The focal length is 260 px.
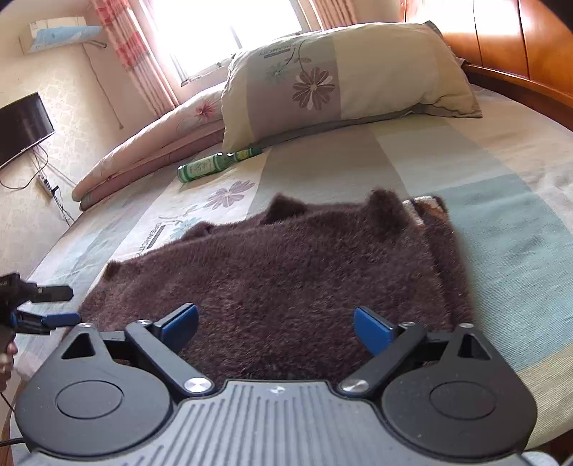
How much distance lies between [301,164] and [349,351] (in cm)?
42.6

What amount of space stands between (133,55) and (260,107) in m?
2.602

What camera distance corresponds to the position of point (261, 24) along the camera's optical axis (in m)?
1.956

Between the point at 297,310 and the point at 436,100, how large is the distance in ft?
1.932

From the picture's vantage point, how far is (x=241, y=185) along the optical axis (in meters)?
0.555

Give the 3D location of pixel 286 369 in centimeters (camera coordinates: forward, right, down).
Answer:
(16.9, 0.6, 8.3)

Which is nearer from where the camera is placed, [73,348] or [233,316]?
[73,348]

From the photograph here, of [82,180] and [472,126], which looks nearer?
[472,126]

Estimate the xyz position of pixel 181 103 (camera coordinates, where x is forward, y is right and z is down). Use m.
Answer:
(2.421, -1.033, -1.538)

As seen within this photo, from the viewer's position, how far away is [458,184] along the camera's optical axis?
29.1 cm

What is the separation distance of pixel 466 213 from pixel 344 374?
0.232 m

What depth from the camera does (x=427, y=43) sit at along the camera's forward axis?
0.438 meters

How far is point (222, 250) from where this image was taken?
0.285 meters

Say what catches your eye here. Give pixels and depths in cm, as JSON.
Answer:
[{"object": "pale floral-print bed sheet", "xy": [501, 201], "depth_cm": 23.4}, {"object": "green cylindrical bottle", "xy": [215, 163], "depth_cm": 68.1}, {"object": "cream flower-patterned pillow", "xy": [343, 79], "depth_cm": 52.5}]

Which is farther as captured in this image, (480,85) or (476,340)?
(480,85)

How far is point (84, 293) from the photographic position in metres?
0.463

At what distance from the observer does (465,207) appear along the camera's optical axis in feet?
0.842

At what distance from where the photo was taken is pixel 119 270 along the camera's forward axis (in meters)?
0.378
